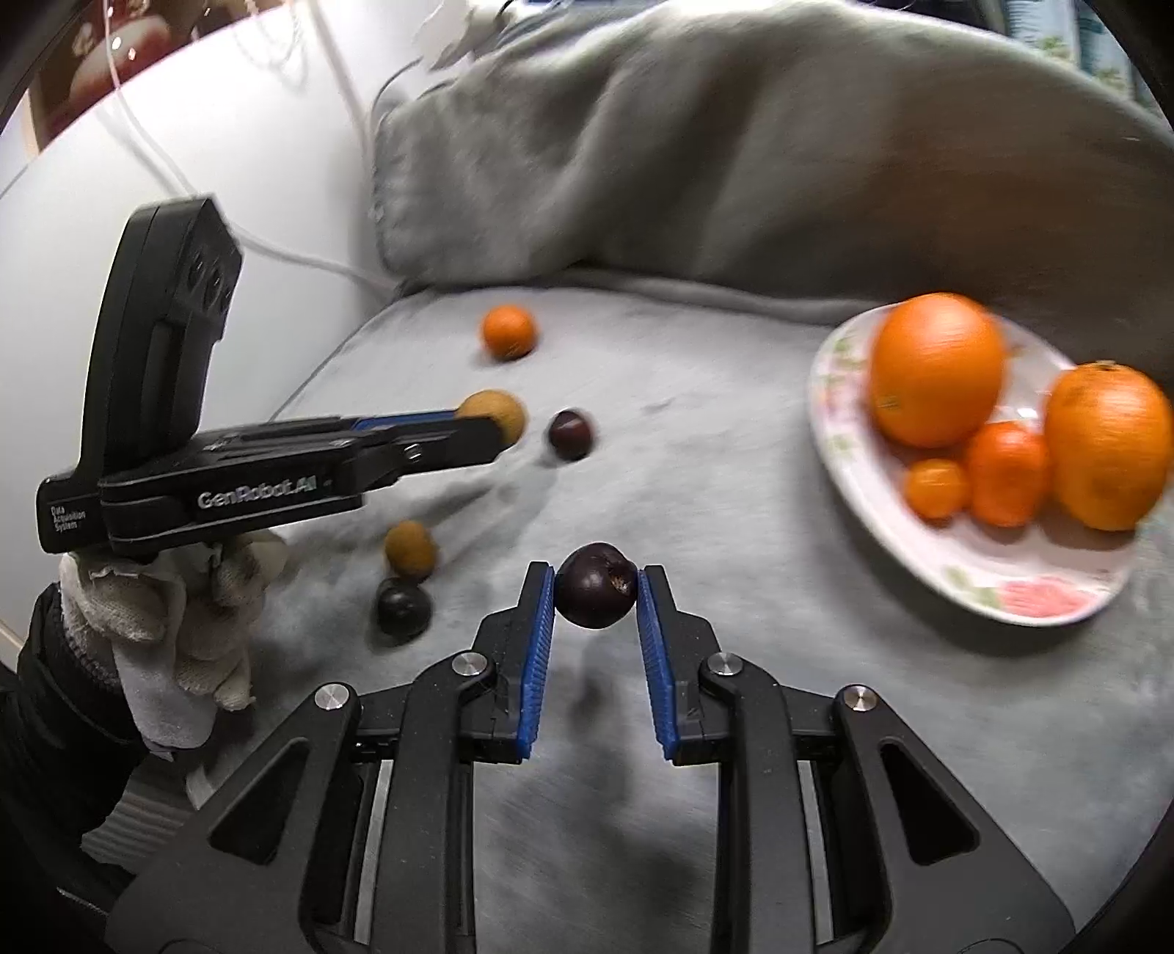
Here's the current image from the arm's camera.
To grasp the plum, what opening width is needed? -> 2.1 cm
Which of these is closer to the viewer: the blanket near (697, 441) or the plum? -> the plum
